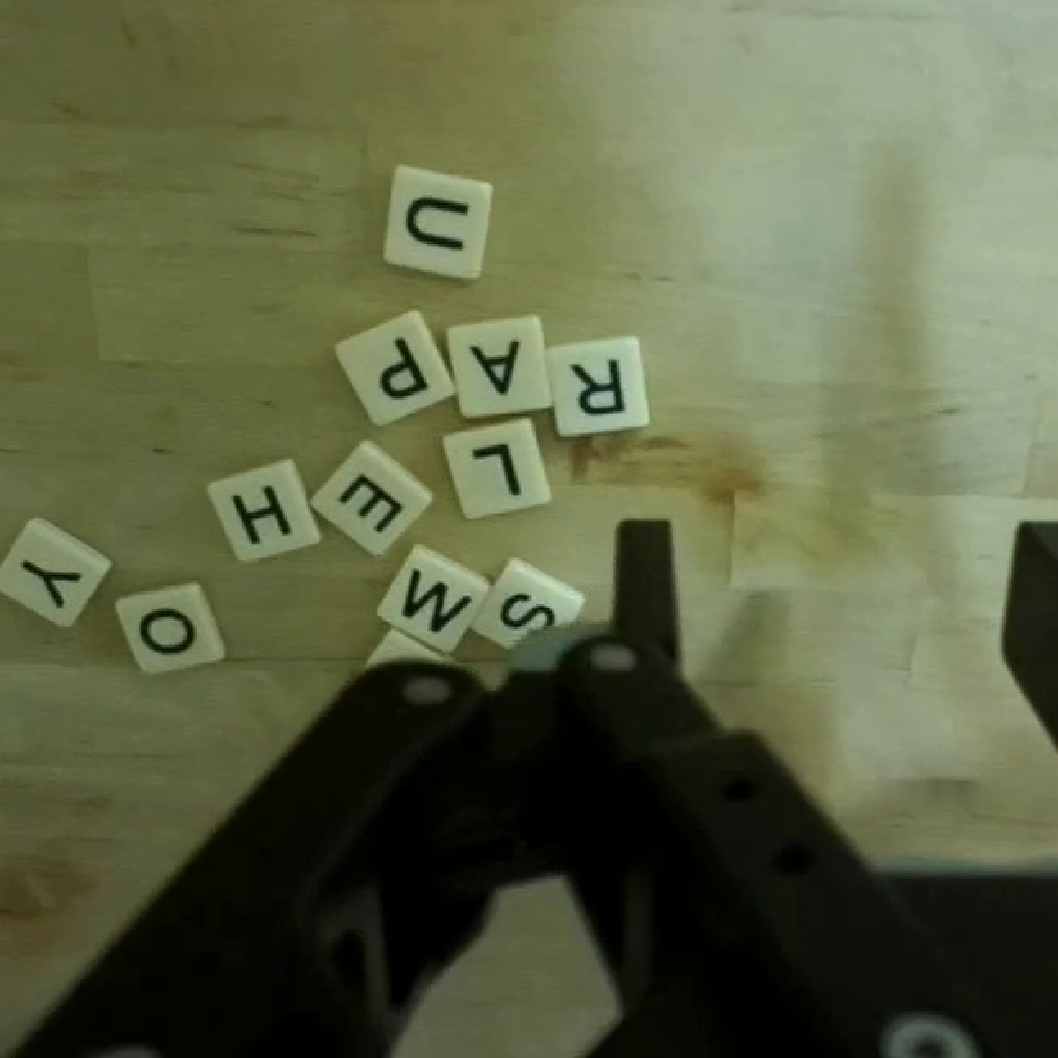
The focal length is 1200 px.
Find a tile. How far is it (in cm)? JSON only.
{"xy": [48, 577], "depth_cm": 25.5}
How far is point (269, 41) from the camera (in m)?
0.22
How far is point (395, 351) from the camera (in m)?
0.24
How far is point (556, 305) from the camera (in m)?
0.24
